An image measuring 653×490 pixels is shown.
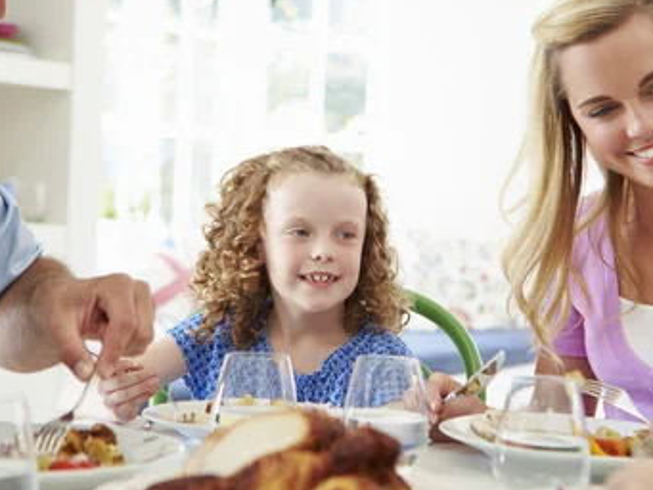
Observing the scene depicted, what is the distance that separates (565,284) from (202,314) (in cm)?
68

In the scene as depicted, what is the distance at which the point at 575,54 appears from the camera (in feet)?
6.64

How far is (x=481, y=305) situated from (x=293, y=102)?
1440mm

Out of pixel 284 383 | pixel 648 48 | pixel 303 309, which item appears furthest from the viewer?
pixel 303 309

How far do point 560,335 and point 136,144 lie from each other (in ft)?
11.1

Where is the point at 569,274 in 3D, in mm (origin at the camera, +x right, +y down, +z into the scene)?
(431, 53, 2152)

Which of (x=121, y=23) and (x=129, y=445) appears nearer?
(x=129, y=445)

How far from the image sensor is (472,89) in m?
6.24

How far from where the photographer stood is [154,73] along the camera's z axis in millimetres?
5338

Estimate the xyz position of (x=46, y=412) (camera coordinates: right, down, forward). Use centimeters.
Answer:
(-84, 51, 375)

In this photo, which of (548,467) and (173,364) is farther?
(173,364)

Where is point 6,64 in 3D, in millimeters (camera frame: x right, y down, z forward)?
(-903, -512, 3485)

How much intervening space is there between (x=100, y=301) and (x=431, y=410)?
0.46 metres

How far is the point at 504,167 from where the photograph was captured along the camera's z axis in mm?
6257

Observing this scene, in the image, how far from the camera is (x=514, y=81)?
615 cm

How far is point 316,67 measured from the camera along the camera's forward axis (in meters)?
6.22

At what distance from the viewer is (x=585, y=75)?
79.0 inches

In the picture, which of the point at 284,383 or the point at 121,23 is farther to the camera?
the point at 121,23

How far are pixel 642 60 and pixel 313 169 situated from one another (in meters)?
0.67

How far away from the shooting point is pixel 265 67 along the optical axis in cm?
598

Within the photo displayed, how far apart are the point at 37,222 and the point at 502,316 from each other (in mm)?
2593

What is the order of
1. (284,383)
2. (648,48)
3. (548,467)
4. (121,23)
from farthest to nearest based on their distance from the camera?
(121,23) > (648,48) > (284,383) > (548,467)

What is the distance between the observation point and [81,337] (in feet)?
5.13
